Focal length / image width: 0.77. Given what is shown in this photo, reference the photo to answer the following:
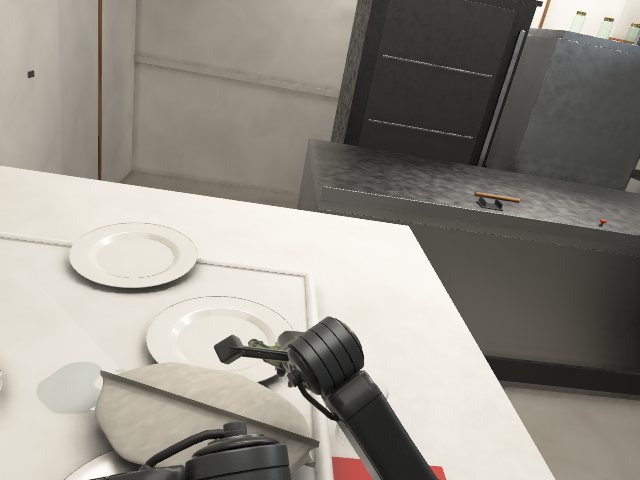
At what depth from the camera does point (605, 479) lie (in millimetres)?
2109

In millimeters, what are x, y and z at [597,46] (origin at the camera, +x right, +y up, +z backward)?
(1730, 1206, -3090)

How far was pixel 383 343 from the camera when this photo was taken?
109.9 centimetres

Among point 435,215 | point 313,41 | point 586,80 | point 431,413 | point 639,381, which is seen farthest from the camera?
point 313,41

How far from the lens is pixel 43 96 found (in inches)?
97.72

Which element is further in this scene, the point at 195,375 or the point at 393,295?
the point at 393,295

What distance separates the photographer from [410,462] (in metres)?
0.497

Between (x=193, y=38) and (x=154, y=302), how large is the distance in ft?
11.768

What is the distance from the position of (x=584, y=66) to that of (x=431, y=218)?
1.846 m

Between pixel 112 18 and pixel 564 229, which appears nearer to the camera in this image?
pixel 564 229

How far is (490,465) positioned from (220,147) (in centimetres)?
399.9

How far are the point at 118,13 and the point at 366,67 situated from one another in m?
1.871

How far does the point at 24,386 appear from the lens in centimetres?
76.8

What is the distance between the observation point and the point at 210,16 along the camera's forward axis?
4.007 meters

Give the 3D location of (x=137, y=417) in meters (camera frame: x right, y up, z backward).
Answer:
(-0.256, -0.249, -0.694)

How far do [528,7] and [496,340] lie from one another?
6.671 feet

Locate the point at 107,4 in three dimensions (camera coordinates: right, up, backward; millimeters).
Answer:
(-1417, 1570, -3306)

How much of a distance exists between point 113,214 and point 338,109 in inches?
102.59

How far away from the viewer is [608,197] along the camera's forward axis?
3069mm

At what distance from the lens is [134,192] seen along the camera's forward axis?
1.626m

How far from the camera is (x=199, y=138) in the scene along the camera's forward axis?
4409 mm

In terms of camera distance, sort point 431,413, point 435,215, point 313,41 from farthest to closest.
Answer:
point 313,41 > point 435,215 > point 431,413
